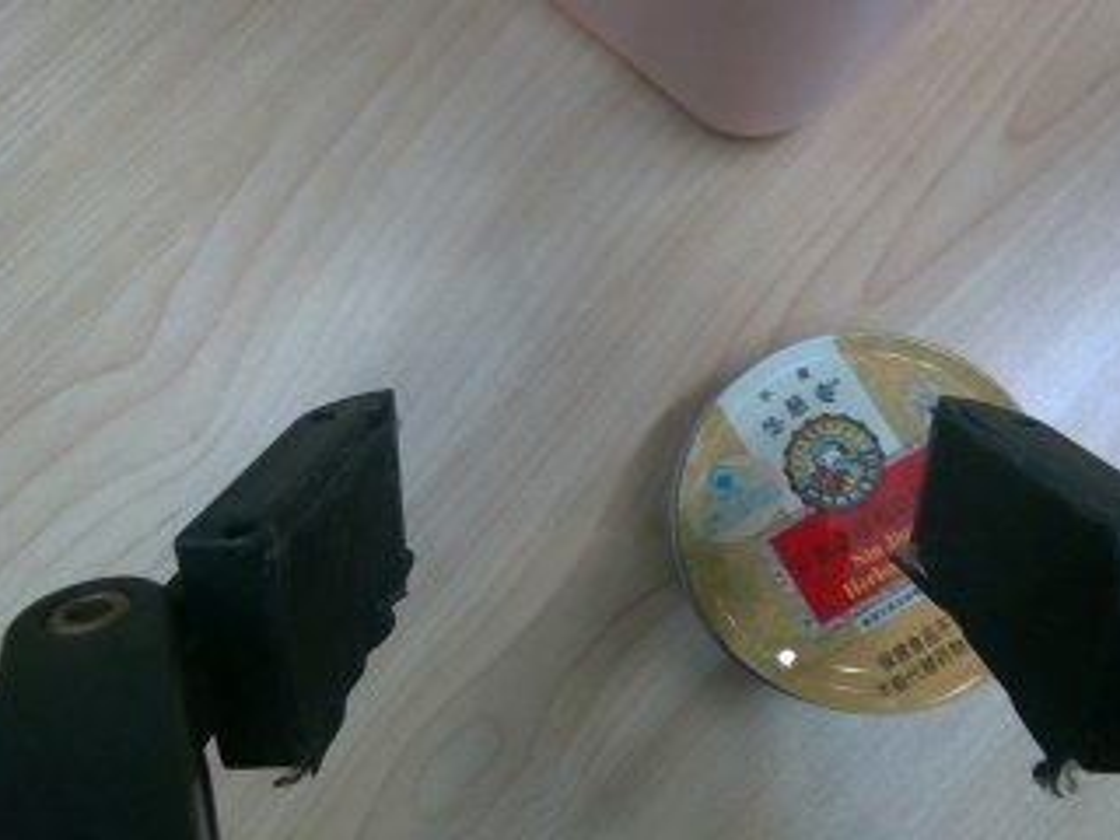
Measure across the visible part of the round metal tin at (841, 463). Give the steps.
Physical size ≈ 6.7 cm
Opposite edges: (820, 701), (853, 335)
Size in the image = √((853 − 820)² + (701 − 335)²) = 367 px
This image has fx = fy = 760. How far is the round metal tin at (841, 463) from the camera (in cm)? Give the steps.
Distance = focal length × physical size ÷ size in the image = 760 × 6.7 ÷ 367 = 13.9 cm
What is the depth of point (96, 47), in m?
0.193
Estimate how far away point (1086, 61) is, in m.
0.170
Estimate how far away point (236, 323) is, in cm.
17.9
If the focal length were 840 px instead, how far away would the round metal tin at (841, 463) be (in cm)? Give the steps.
Distance = focal length × physical size ÷ size in the image = 840 × 6.7 ÷ 367 = 15.3 cm
